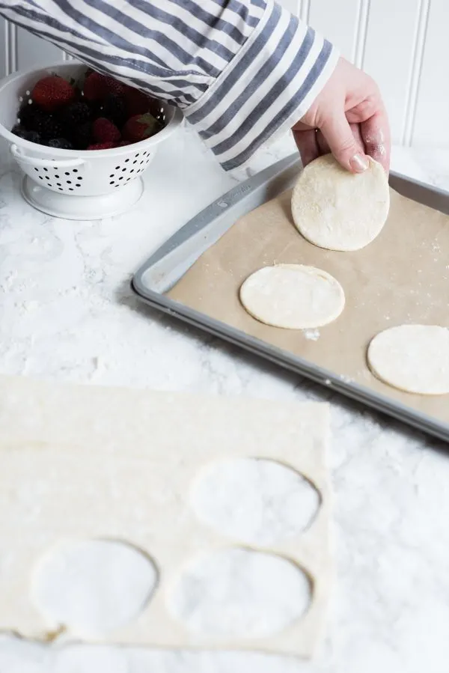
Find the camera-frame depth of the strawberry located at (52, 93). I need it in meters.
The strawberry located at (52, 93) has a depth from the camera of 1.030 metres.
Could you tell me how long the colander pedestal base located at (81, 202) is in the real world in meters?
The maximum extent of the colander pedestal base located at (81, 202) is roughly 0.099 metres.
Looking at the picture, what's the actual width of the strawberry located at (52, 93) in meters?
Side to side, the width of the strawberry located at (52, 93) is about 0.037 metres.
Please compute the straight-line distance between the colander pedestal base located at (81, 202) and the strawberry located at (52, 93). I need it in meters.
The distance separating the colander pedestal base located at (81, 202) and the strawberry located at (52, 93) is roughly 0.098 metres.
